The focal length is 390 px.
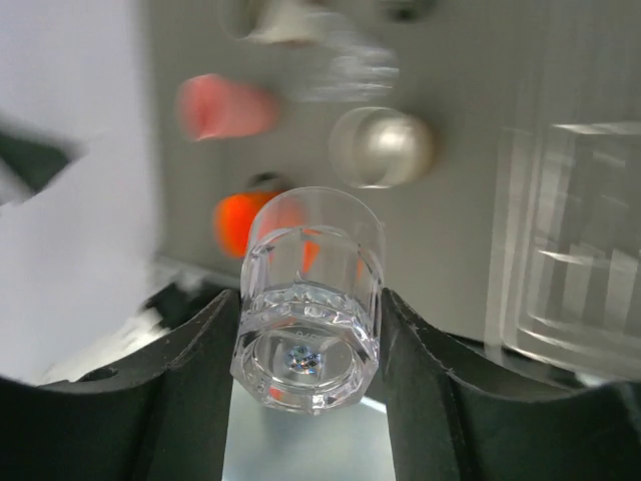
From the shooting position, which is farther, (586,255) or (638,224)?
(586,255)

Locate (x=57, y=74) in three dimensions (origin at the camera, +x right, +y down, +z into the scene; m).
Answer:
(-0.500, -0.322, 0.738)

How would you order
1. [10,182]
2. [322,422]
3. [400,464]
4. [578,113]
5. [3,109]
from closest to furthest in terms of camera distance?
[400,464] < [10,182] < [578,113] < [322,422] < [3,109]

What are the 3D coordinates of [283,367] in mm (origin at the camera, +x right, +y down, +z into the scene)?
(-12, 40, 128)

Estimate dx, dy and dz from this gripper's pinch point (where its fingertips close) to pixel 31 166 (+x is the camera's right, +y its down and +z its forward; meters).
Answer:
(-0.217, -0.079, 0.148)

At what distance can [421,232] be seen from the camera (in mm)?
448

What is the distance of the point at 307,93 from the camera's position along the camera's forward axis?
1.692ft

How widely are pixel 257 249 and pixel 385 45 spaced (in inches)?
15.03

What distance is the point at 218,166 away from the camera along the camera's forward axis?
66.4 centimetres

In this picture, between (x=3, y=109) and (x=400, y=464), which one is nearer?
(x=400, y=464)

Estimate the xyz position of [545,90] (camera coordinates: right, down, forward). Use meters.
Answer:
(0.201, -0.137, 0.347)

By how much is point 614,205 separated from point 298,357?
1.096 ft

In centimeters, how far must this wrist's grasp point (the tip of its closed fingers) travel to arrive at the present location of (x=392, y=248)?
34.0

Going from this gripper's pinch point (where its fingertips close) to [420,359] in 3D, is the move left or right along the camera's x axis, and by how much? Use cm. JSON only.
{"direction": "right", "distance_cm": 2.6}

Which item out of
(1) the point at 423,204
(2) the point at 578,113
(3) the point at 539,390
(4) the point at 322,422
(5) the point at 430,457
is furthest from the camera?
(4) the point at 322,422

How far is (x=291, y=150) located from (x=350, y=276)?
0.444m

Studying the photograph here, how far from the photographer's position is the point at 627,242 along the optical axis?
12.90 inches

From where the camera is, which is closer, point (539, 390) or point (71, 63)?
point (539, 390)

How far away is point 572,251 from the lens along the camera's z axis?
0.355 meters

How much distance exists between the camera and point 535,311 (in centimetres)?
38.4

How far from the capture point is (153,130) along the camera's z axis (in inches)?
30.73

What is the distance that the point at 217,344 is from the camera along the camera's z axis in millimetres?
108

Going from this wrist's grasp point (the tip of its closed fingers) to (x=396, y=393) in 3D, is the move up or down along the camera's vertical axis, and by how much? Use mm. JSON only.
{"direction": "down", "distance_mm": 24}

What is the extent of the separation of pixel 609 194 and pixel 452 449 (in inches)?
13.89

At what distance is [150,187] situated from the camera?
832mm

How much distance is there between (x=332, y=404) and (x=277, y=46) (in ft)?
1.716

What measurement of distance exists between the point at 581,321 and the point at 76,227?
0.862 metres
